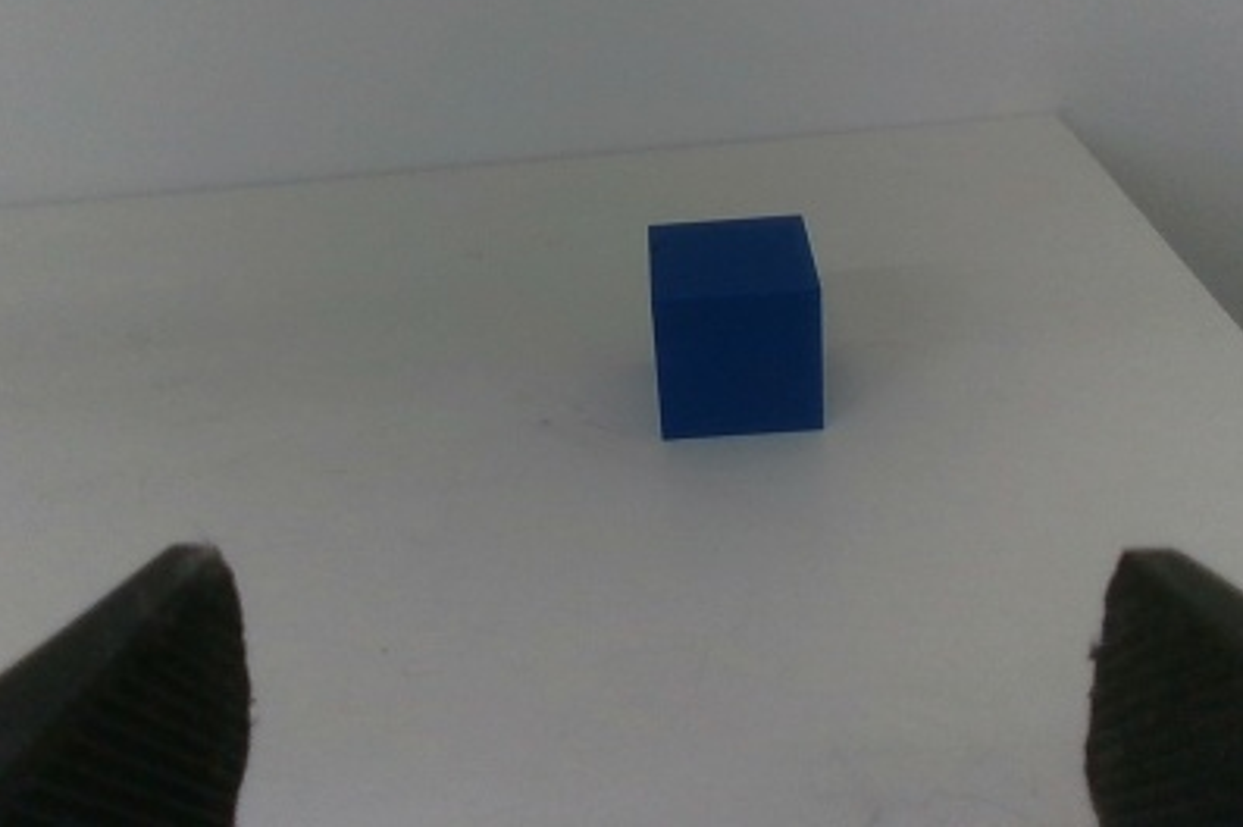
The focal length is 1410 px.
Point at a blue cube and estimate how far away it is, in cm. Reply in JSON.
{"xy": [734, 264], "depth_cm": 44.4}
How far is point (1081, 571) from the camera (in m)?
0.380
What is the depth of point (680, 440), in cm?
45.1
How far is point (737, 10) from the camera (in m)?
0.643
